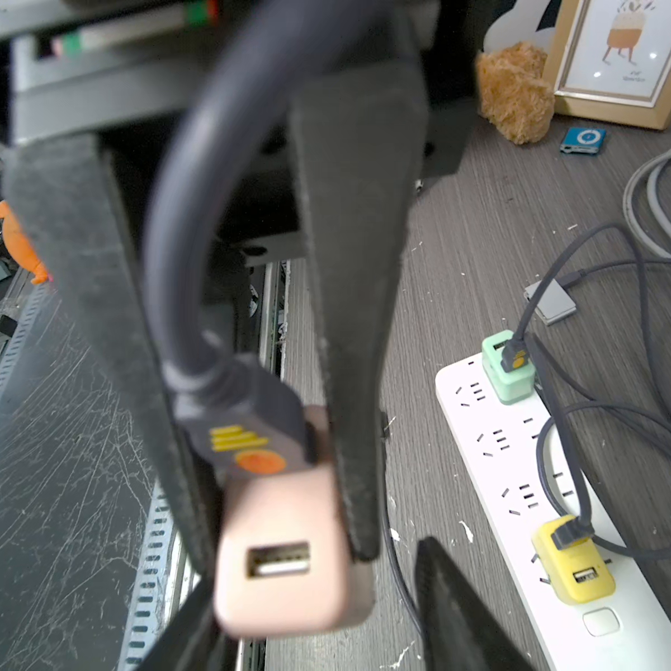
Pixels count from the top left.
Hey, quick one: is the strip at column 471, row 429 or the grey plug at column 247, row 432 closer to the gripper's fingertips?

grey plug

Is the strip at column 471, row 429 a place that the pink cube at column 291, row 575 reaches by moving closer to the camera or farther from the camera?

farther

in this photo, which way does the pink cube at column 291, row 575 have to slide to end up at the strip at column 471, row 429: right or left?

right

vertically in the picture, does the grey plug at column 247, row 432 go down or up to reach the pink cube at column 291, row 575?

down

